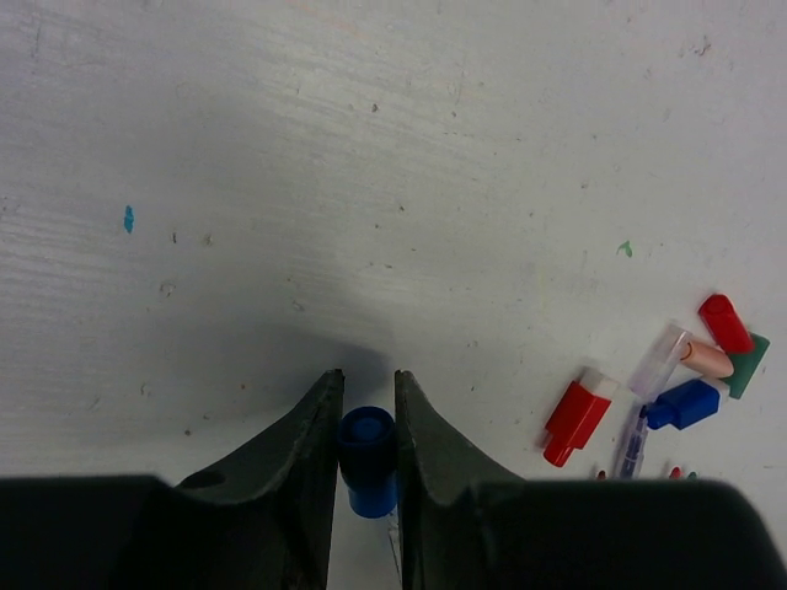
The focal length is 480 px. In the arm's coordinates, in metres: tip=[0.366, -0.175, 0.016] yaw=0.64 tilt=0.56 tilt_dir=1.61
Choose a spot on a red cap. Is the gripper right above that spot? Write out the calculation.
Red cap: pixel (717, 312)
Going straight down, the gripper lands at: (368, 368)
Error right in the picture: about 0.148 m
Error up in the picture: about 0.000 m
Picture right, in the arm's axes = (cos(yaw), sin(yaw)) = (cos(0.64), sin(0.64)) = (0.802, 0.597)
Picture up, in the arm's axes = (-sin(yaw), cos(yaw)) = (-0.597, 0.802)
Move = error right * picture right + error up * picture up = 0.148 * (0.802, 0.597) + 0.000 * (-0.597, 0.802) = (0.119, 0.088) m
New position = tip + move = (0.366, -0.175) + (0.119, 0.088) = (0.485, -0.087) m
Distance to move = sqrt(0.119^2 + 0.088^2) = 0.148 m
Lined up (within 0.02 m)? 0.148 >= 0.02, so no
